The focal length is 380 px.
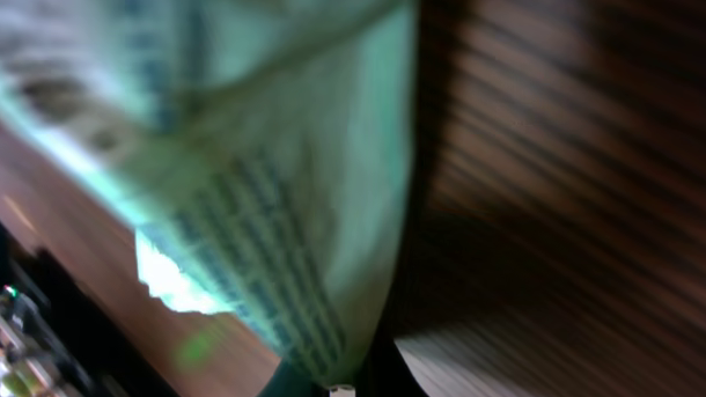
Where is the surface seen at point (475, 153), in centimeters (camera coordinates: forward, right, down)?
(6.2, 2.0, -0.7)

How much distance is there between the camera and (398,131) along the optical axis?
0.066 m

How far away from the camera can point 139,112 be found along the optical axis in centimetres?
6.4

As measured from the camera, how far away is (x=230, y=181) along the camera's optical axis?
0.218 feet

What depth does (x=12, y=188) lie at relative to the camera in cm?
26.0

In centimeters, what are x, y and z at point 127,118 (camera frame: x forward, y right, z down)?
(6.5, -4.0, -1.4)

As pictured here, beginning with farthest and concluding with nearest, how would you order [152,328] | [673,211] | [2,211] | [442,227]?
[2,211] → [152,328] → [442,227] → [673,211]

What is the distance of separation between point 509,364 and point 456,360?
0.012 meters

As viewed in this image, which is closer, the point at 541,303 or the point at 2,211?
the point at 541,303

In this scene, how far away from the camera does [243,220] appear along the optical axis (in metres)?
0.069

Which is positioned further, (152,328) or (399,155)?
(152,328)

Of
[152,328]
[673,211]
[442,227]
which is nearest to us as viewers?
[673,211]

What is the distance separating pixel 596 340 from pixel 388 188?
44 mm

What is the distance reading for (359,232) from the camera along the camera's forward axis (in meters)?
0.074

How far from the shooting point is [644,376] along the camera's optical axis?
6.3 centimetres

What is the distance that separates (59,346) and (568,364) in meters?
0.303

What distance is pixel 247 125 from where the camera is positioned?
2.47 inches

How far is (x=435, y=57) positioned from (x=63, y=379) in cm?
30.6

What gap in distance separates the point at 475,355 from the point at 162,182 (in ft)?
0.238

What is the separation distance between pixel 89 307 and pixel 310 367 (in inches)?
11.29

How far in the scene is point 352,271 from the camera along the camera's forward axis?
7.6 centimetres

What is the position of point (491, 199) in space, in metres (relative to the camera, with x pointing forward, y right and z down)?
(0.064, 0.023, 0.000)

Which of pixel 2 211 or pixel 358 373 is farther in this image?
pixel 2 211
